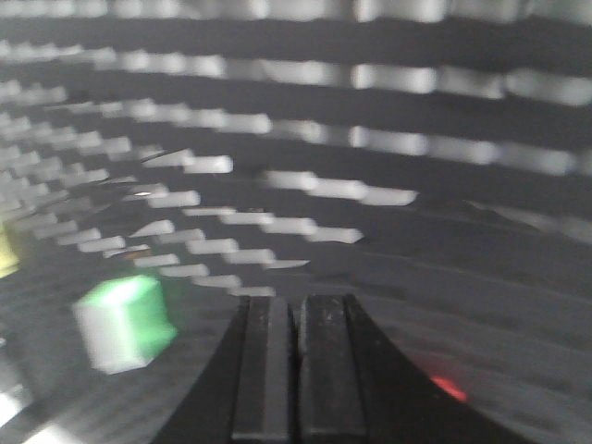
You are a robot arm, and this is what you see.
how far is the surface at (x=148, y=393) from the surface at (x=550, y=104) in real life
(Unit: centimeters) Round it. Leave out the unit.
24
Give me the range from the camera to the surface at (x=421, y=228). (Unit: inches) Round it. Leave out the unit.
6
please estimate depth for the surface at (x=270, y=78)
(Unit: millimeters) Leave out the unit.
144
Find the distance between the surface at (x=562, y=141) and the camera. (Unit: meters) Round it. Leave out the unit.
0.11
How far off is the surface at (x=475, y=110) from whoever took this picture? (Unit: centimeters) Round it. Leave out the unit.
12
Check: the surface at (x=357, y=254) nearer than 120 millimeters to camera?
No
